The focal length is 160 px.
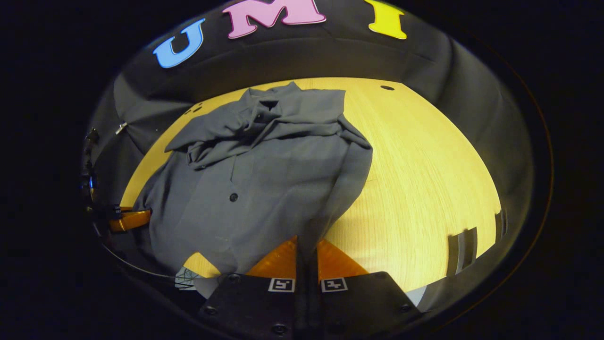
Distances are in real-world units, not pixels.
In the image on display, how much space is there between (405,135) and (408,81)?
53.4 cm

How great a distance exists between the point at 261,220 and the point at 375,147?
0.689 ft

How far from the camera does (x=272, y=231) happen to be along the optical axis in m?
0.150

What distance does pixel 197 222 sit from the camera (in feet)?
0.555

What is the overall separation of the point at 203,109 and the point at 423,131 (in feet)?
2.620

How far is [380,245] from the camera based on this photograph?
13.2 centimetres

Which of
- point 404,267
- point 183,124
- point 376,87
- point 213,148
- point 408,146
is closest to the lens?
point 404,267

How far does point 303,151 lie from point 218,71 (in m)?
0.643

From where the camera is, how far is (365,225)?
0.151 m

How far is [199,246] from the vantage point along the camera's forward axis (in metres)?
0.147

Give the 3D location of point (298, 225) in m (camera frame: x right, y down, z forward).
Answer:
(-0.005, 0.062, 0.153)

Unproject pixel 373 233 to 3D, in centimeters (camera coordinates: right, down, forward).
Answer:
(7.8, 7.4, 14.4)

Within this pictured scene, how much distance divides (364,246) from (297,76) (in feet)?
2.329

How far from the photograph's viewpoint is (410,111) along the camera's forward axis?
29.7cm

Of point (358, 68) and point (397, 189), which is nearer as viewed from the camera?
point (397, 189)

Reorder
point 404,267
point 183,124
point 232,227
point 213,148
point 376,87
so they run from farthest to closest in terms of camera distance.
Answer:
1. point 183,124
2. point 376,87
3. point 213,148
4. point 232,227
5. point 404,267

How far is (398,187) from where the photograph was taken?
0.573 feet

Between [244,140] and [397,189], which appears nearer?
[397,189]

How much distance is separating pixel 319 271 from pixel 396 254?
0.107 m

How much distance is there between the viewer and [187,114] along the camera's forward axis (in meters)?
0.567

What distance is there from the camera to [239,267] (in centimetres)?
12.5

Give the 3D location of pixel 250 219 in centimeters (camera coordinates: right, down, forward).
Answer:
(-6.2, 6.2, 16.6)

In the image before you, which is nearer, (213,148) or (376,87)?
(213,148)
